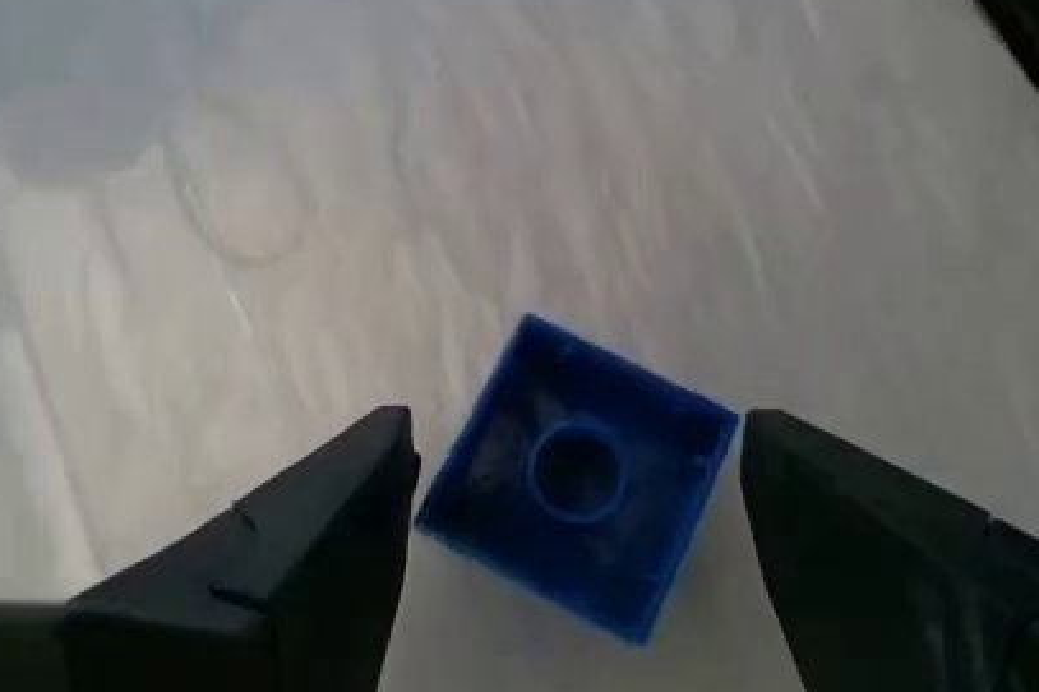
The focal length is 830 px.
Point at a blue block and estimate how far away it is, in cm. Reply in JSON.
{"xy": [578, 476], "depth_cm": 11.2}
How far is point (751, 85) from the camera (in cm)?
15.3
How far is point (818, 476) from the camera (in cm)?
8.2
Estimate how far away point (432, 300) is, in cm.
14.0
